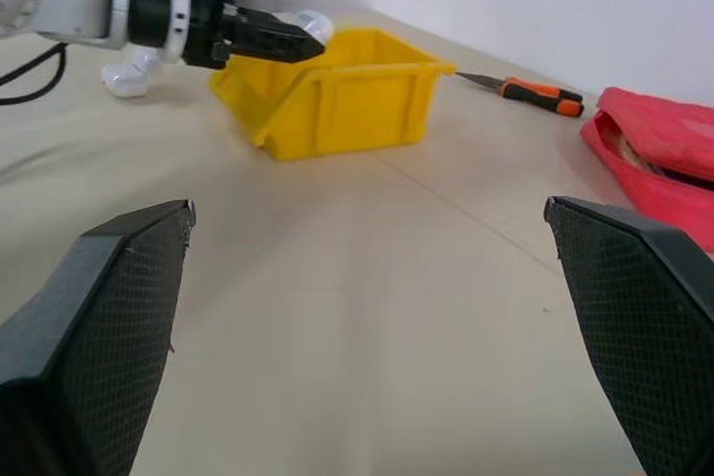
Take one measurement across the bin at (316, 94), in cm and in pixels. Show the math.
Physical size ≈ 18.2 cm
Opposite edges: (228, 107), (436, 78)
Size in pixels = sqrt((436 - 228)^2 + (107 - 78)^2) = 210 px
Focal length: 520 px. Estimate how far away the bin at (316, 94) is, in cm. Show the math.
Depth = focal length * physical size / size in pixels = 520 * 18.2 / 210 = 45.1 cm
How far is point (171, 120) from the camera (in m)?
0.486
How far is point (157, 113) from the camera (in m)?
0.492
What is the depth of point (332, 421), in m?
0.236
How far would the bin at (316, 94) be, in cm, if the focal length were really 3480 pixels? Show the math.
Depth = focal length * physical size / size in pixels = 3480 * 18.2 / 210 = 301.6 cm
